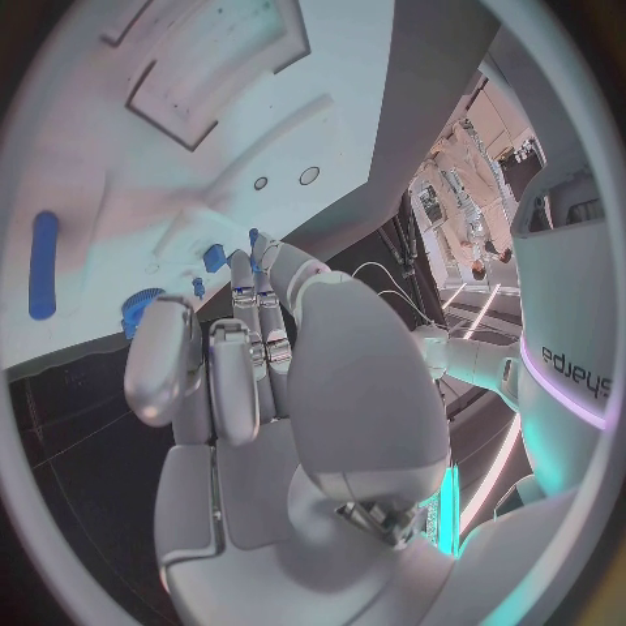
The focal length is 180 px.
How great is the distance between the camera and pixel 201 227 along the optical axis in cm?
13.4

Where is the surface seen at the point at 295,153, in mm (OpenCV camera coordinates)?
(-9, -102, 119)

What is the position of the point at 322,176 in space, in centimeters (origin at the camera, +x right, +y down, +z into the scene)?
(1.7, -11.7, 16.8)

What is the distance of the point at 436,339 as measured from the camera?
0.40 metres

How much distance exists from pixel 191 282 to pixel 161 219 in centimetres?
12.3

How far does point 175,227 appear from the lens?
0.11 m

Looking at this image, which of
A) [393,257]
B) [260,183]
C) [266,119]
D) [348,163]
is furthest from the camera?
[393,257]

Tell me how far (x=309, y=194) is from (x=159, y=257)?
0.17 m

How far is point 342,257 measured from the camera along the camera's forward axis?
671mm

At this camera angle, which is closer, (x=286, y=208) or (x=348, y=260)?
(x=286, y=208)

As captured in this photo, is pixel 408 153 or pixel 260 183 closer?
pixel 260 183

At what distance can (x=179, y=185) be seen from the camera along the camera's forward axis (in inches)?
3.39

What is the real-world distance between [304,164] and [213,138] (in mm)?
85

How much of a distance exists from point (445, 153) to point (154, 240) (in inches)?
114.10

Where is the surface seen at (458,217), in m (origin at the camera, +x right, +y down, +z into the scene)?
(2.262, -1.138, 1.916)

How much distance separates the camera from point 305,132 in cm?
10.5

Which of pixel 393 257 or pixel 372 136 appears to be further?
pixel 393 257

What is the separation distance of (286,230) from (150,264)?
0.582 ft

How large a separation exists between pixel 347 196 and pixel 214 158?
21.2cm

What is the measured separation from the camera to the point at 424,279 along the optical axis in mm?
1313

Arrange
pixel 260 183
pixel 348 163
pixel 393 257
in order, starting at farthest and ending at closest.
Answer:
1. pixel 393 257
2. pixel 348 163
3. pixel 260 183

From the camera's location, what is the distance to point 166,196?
85mm

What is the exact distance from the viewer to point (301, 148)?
4.62 inches
